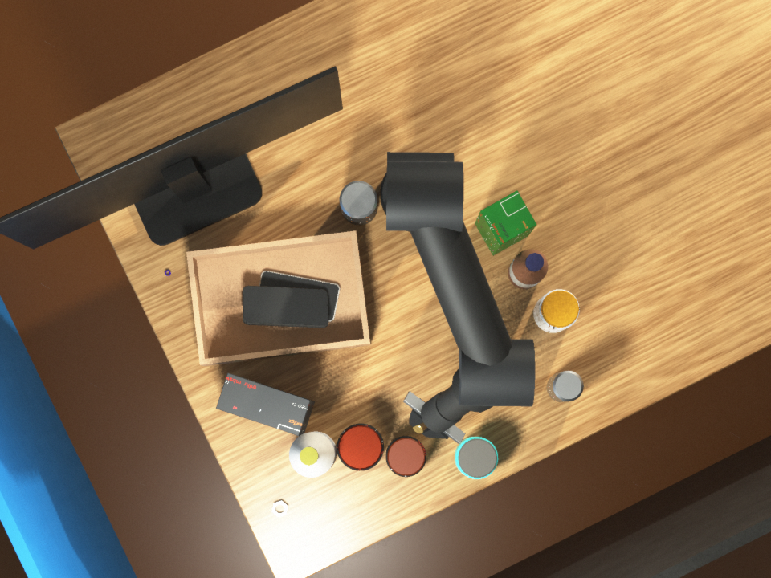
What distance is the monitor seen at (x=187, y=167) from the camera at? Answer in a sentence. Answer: Relative to the camera, the monitor seen at (x=187, y=167) sits at a depth of 3.08 m.
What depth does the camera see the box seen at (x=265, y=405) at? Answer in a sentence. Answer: The depth of the box seen at (x=265, y=405) is 3.13 m.
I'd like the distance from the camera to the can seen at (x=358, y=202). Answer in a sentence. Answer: The can seen at (x=358, y=202) sits 3.24 m from the camera.
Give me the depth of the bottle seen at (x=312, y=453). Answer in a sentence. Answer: From where the picture was taken, the bottle seen at (x=312, y=453) is about 3.03 m away.
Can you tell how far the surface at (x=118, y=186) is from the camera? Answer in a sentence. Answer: The camera is separated from the surface at (x=118, y=186) by 3.06 m.
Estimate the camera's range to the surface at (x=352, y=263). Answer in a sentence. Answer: The surface at (x=352, y=263) appears at a camera distance of 3.35 m.
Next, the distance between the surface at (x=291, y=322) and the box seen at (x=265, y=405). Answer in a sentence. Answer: The 3D distance between the surface at (x=291, y=322) and the box seen at (x=265, y=405) comes to 0.22 m.
